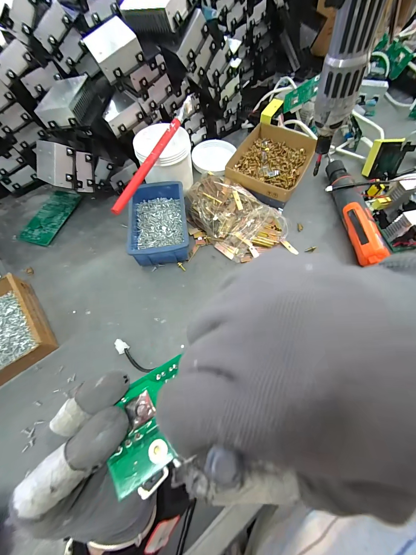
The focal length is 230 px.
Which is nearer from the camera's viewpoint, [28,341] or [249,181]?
[28,341]

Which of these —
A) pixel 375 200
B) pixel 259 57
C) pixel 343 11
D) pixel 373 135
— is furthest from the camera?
pixel 259 57

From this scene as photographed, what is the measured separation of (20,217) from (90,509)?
1.633ft

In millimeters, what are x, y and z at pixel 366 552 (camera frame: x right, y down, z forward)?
(115, 200, 164)

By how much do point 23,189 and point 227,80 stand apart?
45.4 cm

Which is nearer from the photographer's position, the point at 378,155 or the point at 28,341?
the point at 28,341

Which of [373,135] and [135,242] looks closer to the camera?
[135,242]

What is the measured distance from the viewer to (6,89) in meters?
0.355

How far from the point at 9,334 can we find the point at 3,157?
318 mm

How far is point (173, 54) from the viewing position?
0.346 metres

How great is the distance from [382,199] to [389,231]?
0.215 ft

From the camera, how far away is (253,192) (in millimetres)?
433

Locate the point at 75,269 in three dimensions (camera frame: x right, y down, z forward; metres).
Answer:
(-0.226, -0.015, 0.387)

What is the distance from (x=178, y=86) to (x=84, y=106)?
156mm

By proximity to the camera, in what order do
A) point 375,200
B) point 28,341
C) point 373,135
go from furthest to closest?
point 373,135 > point 375,200 > point 28,341

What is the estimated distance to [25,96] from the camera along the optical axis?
37.3 cm

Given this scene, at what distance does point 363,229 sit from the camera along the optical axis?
0.369 meters

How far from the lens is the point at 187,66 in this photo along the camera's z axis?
36.2cm

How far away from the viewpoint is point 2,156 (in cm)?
40.4

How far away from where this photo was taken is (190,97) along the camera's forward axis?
41.1 centimetres

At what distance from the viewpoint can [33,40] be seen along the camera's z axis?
0.342 meters

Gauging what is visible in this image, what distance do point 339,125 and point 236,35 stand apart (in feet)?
1.464

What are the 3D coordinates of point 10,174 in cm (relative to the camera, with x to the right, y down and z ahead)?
(-37.2, -19.3, 42.5)
